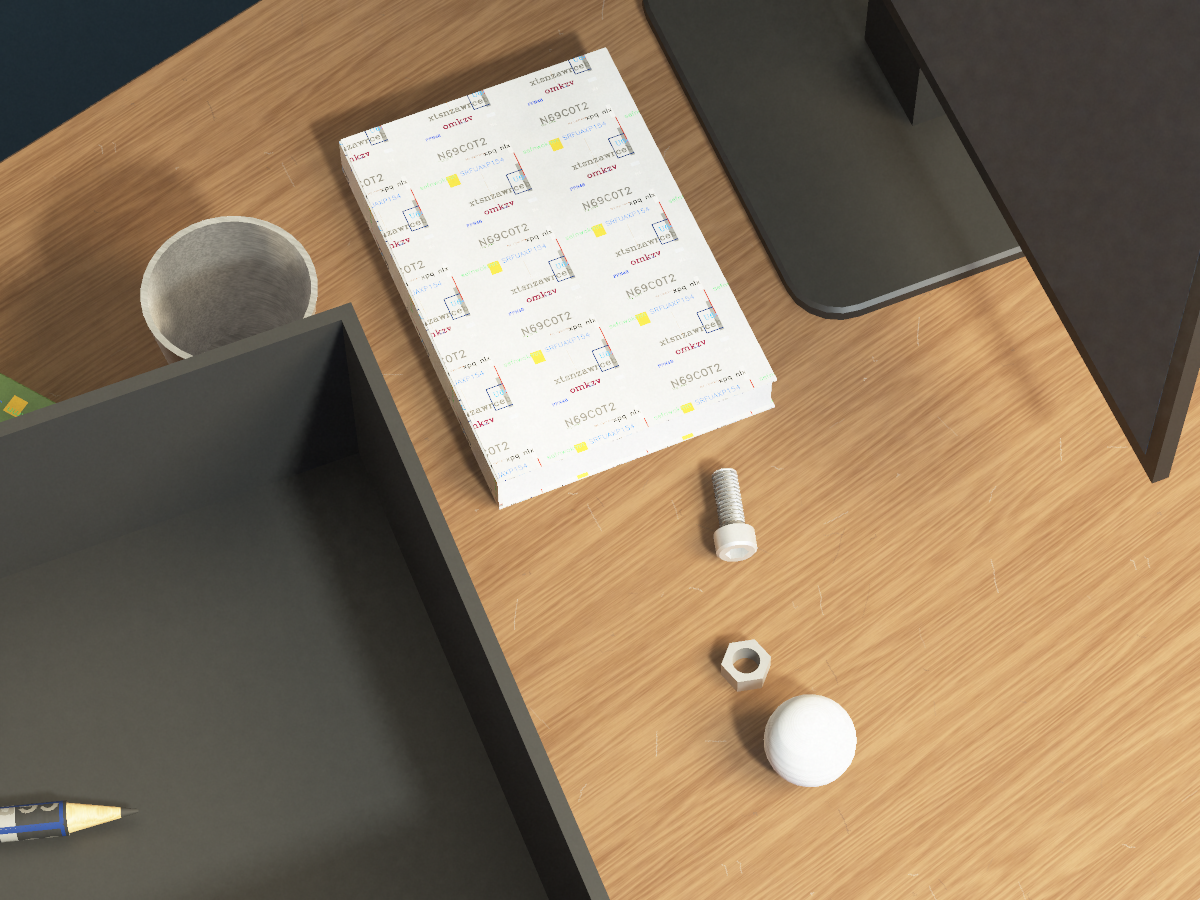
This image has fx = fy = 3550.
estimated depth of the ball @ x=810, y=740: 1.51 meters
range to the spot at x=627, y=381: 1.61 meters
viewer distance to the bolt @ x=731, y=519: 1.58 meters
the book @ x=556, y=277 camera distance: 1.63 meters
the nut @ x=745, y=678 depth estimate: 1.55 meters
